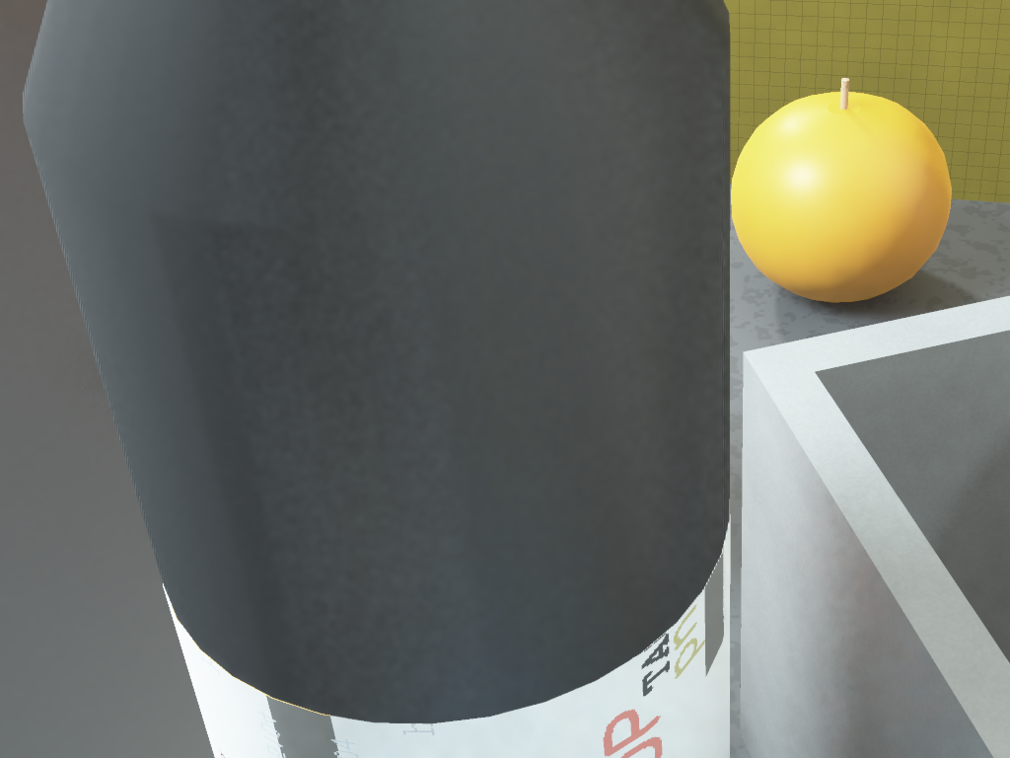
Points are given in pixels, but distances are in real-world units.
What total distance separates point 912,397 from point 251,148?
7.98 inches

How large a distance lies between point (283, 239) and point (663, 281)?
4.6 centimetres

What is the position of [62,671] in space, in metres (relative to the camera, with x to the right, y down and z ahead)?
(-0.380, 0.251, 1.344)

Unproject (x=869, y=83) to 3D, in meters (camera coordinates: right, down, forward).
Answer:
(0.204, -0.165, 0.874)

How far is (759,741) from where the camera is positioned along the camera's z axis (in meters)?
0.379

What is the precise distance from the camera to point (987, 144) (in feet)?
2.876

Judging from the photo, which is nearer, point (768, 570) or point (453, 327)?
point (453, 327)

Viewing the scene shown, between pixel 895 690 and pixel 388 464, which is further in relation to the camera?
pixel 895 690

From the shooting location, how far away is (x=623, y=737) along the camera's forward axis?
22.2 centimetres

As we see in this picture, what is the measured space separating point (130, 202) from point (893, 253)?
0.377 metres

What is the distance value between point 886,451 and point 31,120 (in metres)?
0.210

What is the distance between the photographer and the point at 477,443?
0.592 ft

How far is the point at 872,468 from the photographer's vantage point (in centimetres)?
29.3

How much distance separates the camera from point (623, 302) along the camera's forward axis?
0.588 ft

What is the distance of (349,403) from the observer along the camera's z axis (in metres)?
0.176

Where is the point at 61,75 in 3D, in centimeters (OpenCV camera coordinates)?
(-5.0, -3.4, 17.6)

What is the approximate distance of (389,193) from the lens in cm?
16.1

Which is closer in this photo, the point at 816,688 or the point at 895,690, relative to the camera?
the point at 895,690

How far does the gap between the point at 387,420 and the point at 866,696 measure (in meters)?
0.151

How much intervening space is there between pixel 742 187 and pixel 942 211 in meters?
0.066

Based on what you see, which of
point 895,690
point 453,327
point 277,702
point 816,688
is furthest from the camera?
point 816,688

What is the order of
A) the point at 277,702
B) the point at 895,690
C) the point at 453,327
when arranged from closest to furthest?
the point at 453,327 < the point at 277,702 < the point at 895,690

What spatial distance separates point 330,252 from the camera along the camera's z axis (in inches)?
6.43
